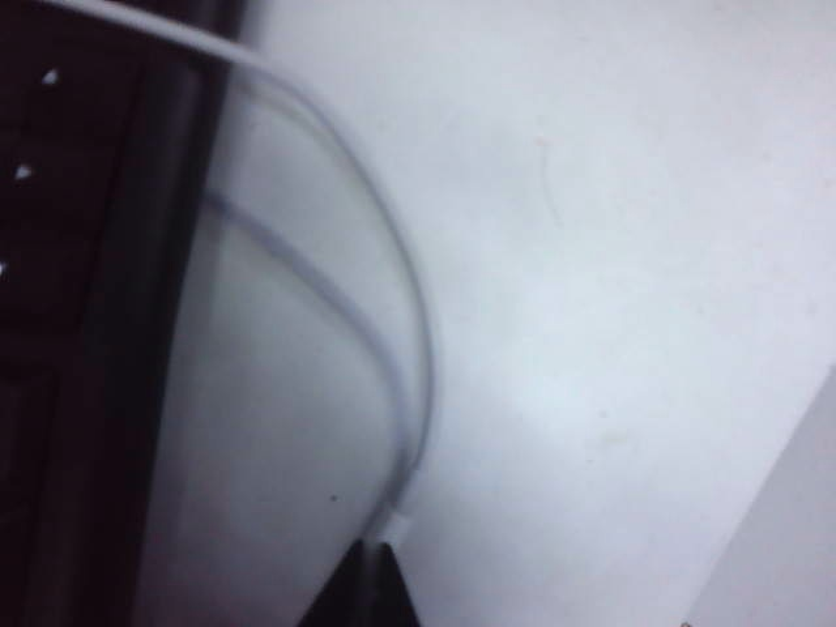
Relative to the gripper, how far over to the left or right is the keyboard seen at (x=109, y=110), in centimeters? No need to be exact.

left 6 cm

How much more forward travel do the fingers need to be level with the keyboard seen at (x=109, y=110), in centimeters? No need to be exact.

7 cm

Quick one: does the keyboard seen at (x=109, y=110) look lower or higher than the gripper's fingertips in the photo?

higher

